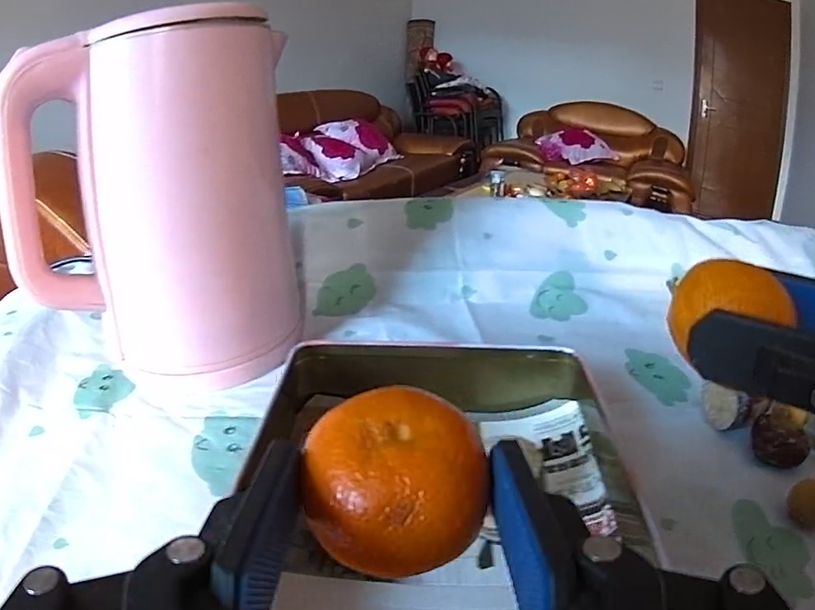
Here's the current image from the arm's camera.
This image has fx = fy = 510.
Question: how wide the orange at [397, 485] is? Report lengths in centimetres. No need to be exact. Just the number.
Answer: 4

Question: Please compute the straight-line distance between the tall pink kettle at [172, 91] and the orange at [397, 485]. Report lengths in centimetres. No need to be exact. Just the number.
Answer: 23

Question: Which one is farther, camera-wise: the tall pink kettle or the orange at [397, 485]?
Answer: tall pink kettle

